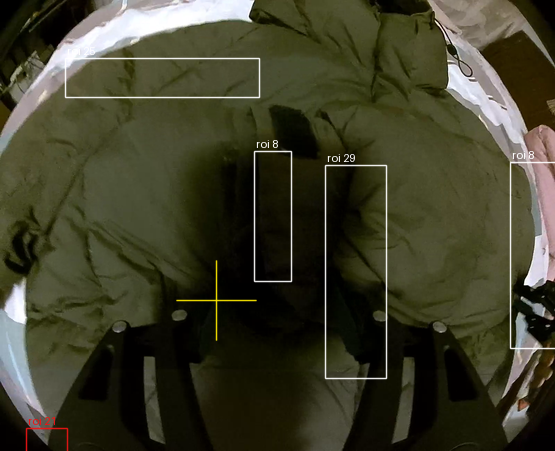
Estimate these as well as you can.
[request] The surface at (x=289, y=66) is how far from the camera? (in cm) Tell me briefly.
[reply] Somewhere near 13.0 cm.
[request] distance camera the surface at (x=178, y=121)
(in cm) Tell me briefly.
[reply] Roughly 11.3 cm from the viewpoint.
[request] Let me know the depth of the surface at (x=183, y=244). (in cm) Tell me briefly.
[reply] Somewhere near 10.8 cm.
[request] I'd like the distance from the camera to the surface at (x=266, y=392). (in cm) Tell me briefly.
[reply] About 9.3 cm.
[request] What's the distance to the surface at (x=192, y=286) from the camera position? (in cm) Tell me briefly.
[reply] 10.7 cm, roughly.
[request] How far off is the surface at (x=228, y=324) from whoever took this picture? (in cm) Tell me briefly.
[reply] Somewhere near 10.4 cm.
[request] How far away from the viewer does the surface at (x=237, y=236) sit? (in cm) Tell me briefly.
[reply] Its depth is about 11.0 cm.
